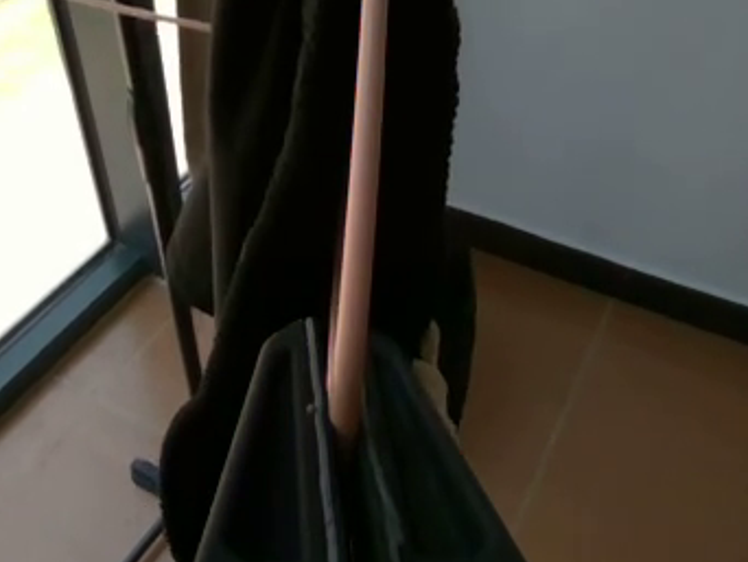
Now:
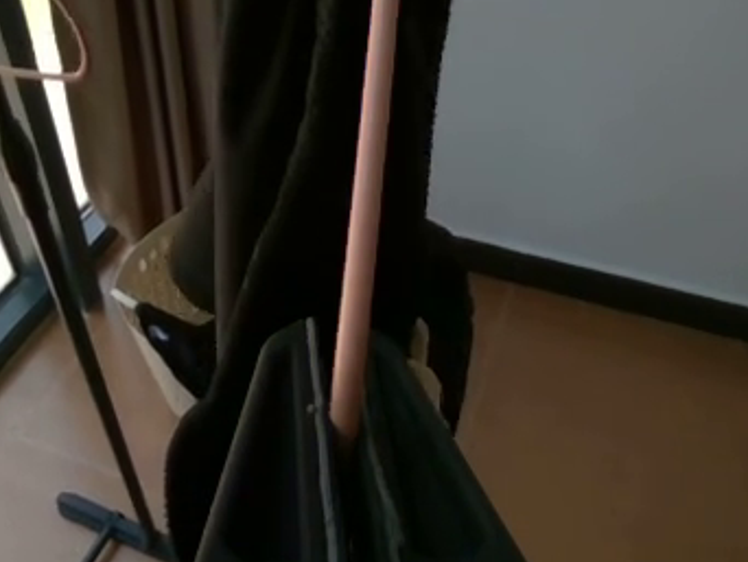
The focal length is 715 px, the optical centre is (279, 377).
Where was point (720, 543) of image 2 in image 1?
out of view
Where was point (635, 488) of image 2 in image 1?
[727, 527]
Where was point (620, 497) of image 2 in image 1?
[709, 534]
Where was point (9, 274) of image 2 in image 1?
[104, 239]
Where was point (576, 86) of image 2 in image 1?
[716, 95]
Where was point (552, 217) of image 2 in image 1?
[668, 232]
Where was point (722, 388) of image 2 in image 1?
out of view
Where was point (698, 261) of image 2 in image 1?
out of view
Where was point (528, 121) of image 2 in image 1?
[657, 128]
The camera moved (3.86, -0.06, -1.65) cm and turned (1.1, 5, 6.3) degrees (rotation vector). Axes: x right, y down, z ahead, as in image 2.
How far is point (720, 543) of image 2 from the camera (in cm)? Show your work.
Match in image 1: out of view, so can't triangulate
Depth ≈ 121.4 cm
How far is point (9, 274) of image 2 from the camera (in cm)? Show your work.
Match in image 1: (104, 239)
Lens distortion: small
Corrected for the turn = (104, 239) rotated by (-1.1, -5, -6.3) degrees = (23, 274)
Shift in x = 23 − 9 = 14 px
Pixels from centre = 23 − 279 = -256 px
Depth = (focal length × move right − pixels from centre × move ahead) / shift = (715 × 3.86 − (-256) × (-1.65)) / 14 = (2759.9 − 422.4) / 14 = 2337.5 / 14 = 167.0 cm
